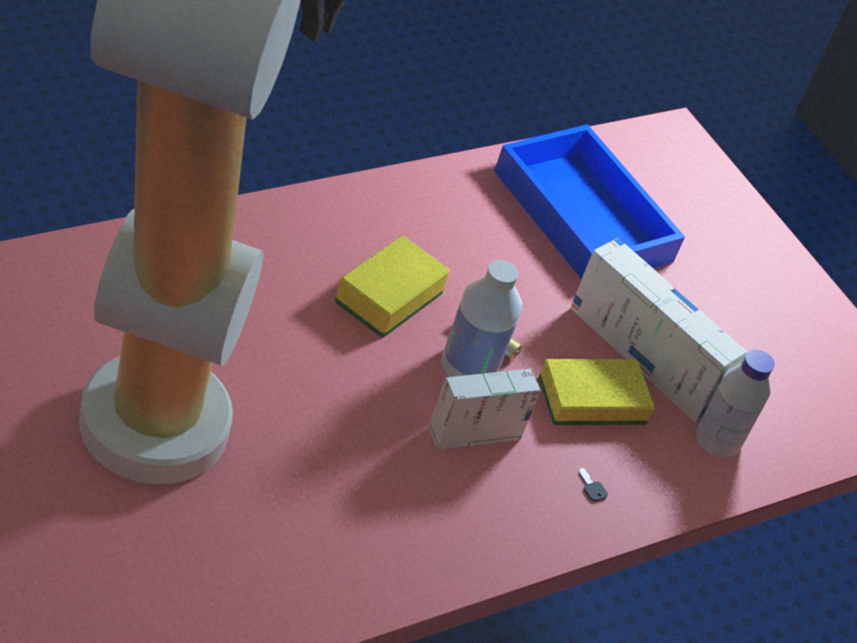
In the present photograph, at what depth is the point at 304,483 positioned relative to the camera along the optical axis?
1691 millimetres

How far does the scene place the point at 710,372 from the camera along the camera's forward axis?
1.82 m

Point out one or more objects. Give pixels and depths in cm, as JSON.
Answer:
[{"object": "sponge", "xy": [392, 286], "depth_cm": 184.5}]

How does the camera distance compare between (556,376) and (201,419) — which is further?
(556,376)

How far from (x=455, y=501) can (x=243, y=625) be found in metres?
0.26

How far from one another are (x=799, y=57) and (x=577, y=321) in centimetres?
200.8

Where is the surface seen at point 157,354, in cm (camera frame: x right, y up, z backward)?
(-23.4, -2.9, -156.6)

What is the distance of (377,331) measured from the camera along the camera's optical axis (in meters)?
1.84

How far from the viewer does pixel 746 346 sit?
1.96 metres

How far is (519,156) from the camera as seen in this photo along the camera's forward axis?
2057mm

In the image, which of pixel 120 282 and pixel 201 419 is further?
pixel 201 419

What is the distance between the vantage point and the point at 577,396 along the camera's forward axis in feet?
5.94

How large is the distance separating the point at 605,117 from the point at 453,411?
1.84 meters

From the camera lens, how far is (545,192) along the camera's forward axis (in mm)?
1996

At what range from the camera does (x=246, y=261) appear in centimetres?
152.8

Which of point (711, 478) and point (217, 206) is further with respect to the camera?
point (711, 478)

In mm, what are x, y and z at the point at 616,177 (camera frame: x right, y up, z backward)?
(214, 165, -2065)

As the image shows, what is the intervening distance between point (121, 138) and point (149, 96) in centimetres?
187.6
